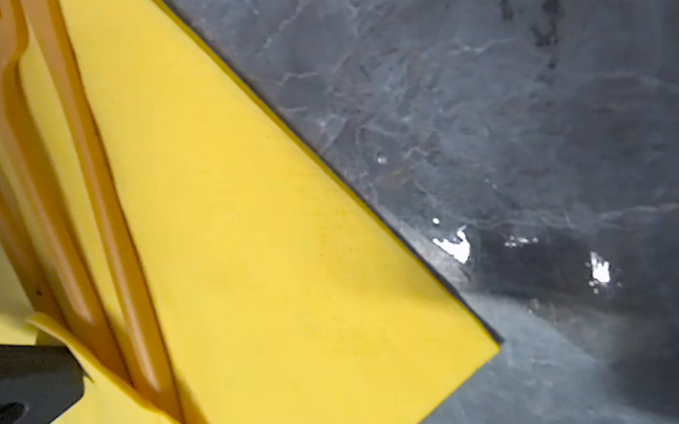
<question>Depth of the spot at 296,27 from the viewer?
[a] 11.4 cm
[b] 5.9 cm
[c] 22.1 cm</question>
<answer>a</answer>
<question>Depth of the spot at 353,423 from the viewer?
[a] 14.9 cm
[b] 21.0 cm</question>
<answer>a</answer>
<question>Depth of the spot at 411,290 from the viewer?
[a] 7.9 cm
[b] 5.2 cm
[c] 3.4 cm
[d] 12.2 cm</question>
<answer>d</answer>
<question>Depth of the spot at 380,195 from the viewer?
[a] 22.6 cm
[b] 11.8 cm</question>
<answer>b</answer>
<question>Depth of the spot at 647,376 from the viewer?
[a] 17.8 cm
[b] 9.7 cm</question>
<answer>b</answer>
